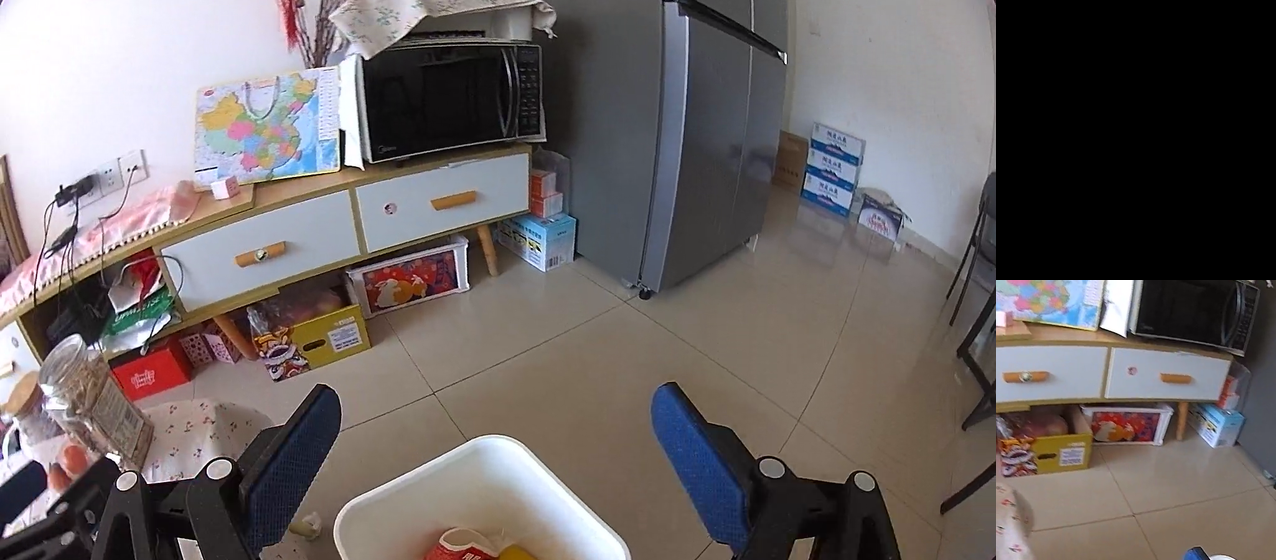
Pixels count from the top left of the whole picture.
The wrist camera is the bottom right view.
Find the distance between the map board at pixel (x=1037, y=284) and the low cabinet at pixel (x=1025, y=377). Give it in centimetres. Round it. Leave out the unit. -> 34
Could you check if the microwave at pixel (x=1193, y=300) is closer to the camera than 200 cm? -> yes
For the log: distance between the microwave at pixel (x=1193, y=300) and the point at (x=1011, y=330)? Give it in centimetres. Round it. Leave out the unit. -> 53
